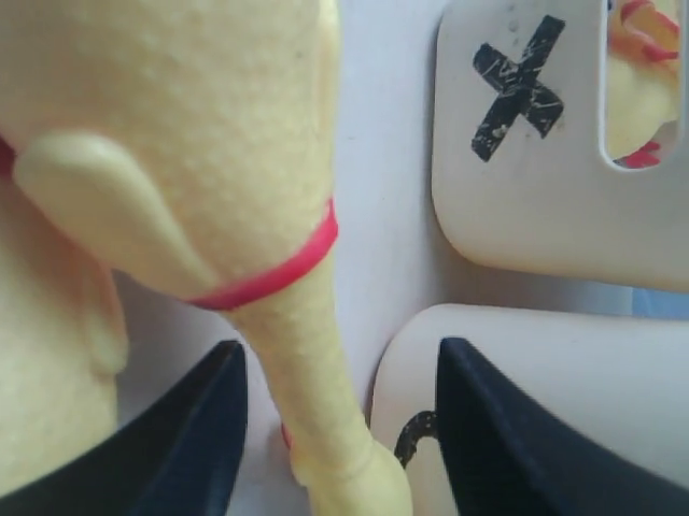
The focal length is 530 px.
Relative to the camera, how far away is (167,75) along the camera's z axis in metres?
0.087

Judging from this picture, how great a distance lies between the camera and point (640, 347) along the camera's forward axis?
174 mm

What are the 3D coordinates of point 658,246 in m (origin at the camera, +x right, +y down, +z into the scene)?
(0.112, 0.004, 0.191)

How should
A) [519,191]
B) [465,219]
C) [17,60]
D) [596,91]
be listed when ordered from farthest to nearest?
[465,219] > [519,191] > [596,91] > [17,60]

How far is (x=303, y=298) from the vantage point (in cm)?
13.6

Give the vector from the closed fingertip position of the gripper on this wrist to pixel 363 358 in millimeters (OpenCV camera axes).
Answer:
(10, 25, 129)

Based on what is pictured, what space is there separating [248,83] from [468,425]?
0.240 feet

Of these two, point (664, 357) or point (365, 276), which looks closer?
point (664, 357)

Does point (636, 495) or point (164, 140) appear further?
point (164, 140)

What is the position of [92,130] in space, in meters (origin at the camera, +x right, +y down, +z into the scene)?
(-0.042, -0.018, 0.089)

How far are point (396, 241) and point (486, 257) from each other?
0.046m

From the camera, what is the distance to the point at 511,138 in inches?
9.20

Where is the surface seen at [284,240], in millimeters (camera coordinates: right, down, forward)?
(-13, 1, 122)

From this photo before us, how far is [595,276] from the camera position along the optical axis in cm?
22.0

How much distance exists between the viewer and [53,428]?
0.362 feet

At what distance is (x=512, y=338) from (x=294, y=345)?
4.05 inches

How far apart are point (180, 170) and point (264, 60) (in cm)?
2.5

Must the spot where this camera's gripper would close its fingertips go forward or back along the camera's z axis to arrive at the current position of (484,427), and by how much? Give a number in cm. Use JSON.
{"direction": "back", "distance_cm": 3.5}

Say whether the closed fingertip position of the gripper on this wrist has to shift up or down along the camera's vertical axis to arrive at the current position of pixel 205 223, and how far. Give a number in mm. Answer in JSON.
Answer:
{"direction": "up", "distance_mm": 35}

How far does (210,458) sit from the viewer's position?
0.089m

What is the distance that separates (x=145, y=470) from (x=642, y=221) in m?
0.184

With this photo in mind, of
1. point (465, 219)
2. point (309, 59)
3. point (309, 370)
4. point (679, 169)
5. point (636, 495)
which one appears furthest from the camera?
point (465, 219)

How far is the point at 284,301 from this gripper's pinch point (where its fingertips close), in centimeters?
2.4

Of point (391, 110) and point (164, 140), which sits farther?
point (391, 110)

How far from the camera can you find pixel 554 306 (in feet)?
1.156

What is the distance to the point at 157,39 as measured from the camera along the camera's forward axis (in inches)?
3.27
